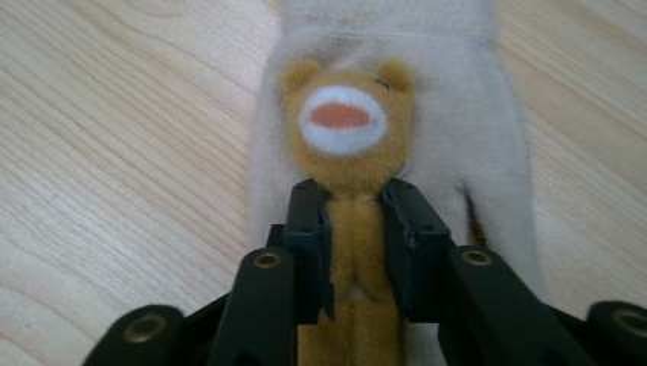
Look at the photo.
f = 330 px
Is the point at column 272, row 16 less than 25 centimetres away from where the picture was taken? True or false?
Answer: True.
For this image, is the camera closer to the point at column 385, row 147 or not, when compared with the point at column 441, row 66? True or false?
Answer: True.
Which would the camera see as farther away: the point at column 518, row 163 or the point at column 225, row 119?
Answer: The point at column 225, row 119.
